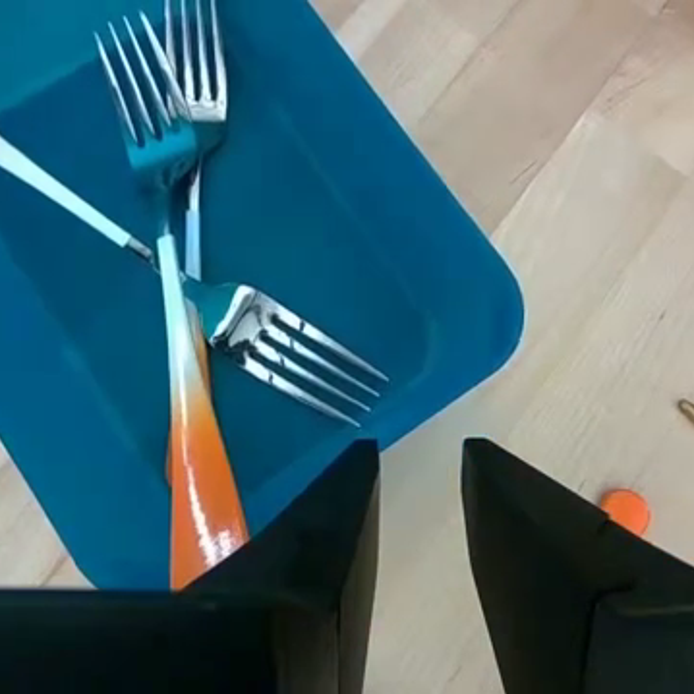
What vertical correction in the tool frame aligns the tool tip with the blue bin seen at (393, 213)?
0.029 m up
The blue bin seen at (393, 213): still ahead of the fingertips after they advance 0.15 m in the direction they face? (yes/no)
no
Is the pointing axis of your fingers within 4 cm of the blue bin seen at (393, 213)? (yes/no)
yes
